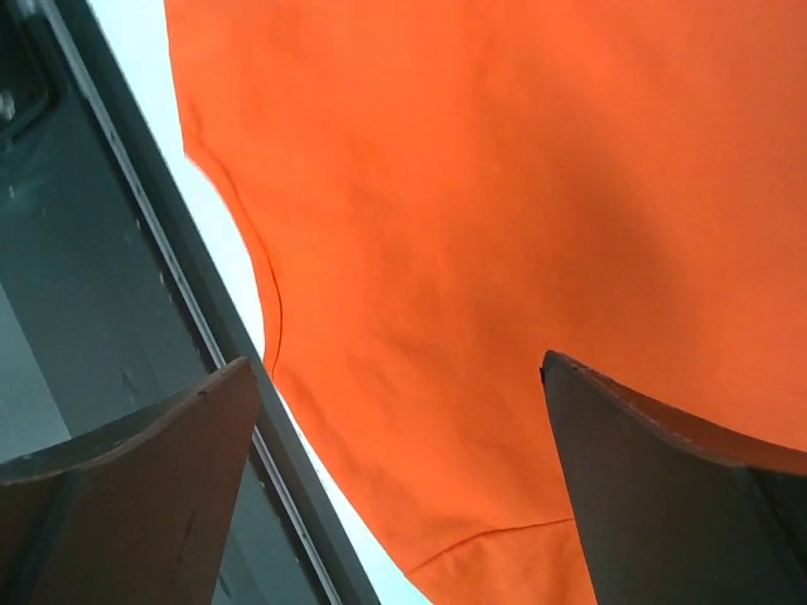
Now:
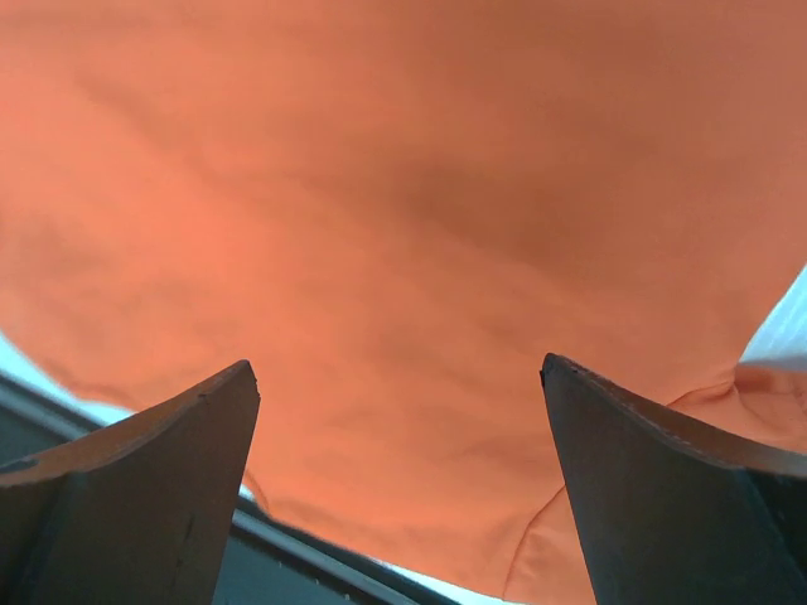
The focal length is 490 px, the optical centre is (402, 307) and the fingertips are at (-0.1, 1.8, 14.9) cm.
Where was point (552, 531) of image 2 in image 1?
[497, 549]
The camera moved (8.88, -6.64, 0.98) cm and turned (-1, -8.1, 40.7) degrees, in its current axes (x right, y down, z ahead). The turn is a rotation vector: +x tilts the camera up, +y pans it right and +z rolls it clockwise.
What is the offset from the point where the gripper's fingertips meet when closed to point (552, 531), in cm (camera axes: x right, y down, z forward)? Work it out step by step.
Same point in image 1: (497, 549)
Lens distortion: small
With the camera's turn undone = (497, 549) rotated by (1, 8.1, -40.7) degrees = (707, 402)
Disparity in x = 707 - 552 = 155 px
Pixels from centre = 707 - 402 = 305 px
Depth = (focal length * move right - pixels from centre * move ahead) / disparity = (490 * 8.88 - 305 * 0.98) / 155 = (4351.2 - 298.9) / 155 = 4052.3 / 155 = 26.1 cm
Right of the camera: about 8.1 cm
Down from the camera: about 12.1 cm
From the fingertips = (right, down, depth) - fingertips = (8.1, 12.1, 26.1) - (-0.1, 1.8, 14.9) = (8.2, 10.3, 11.2) cm
Between the fingers? no
